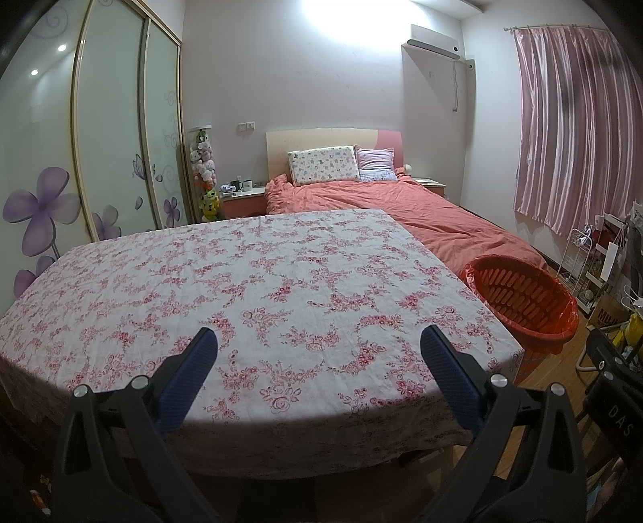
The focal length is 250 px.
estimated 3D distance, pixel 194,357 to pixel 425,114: 3.2 metres
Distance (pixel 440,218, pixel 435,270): 1.2 metres
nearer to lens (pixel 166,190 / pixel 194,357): Pixel 194,357
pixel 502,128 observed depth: 2.0 metres
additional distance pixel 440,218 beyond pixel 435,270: 1.0 metres
